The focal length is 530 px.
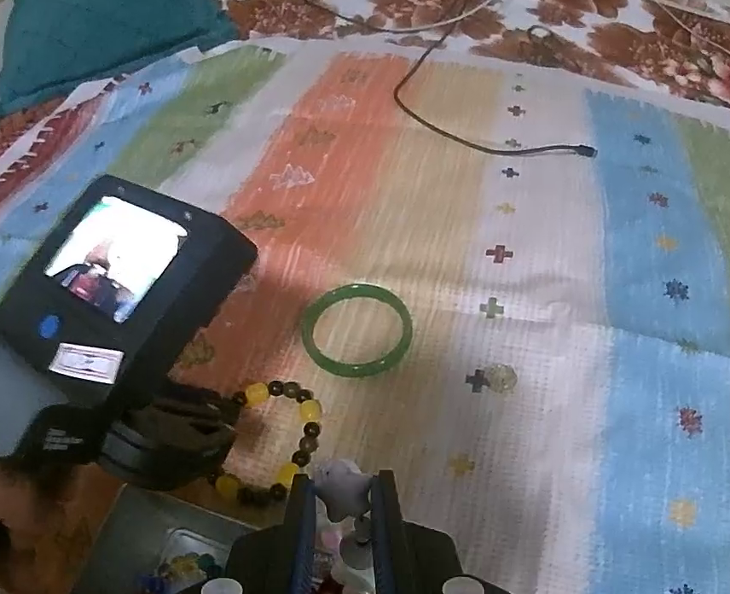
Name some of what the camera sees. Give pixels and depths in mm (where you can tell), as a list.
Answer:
- teal garment (107, 6): 694 mm
- black cable (522, 152)
- striped cloth (652, 338): 320 mm
- grey charm (338, 480): 116 mm

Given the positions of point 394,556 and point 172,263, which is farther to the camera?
point 172,263

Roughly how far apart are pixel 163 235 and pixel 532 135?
0.420 m

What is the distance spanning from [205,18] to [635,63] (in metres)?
0.645

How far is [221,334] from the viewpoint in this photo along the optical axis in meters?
0.347

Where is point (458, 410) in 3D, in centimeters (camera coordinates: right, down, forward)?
(5.5, 6.6, 30.1)

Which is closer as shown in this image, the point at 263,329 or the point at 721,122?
the point at 263,329

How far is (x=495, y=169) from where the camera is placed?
45.8 cm

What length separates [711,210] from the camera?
1.381ft

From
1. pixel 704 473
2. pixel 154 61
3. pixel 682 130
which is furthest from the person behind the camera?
pixel 154 61

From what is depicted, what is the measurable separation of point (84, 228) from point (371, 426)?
190 mm

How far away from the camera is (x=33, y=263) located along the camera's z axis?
0.182m

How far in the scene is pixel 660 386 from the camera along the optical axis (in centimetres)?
29.6

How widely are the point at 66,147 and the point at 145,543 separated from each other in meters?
0.530

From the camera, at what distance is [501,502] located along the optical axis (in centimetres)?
26.0

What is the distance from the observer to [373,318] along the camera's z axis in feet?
1.152

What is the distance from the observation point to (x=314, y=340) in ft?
1.120

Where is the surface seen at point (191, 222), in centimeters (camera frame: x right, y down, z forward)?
(-6.4, -2.9, 18.6)
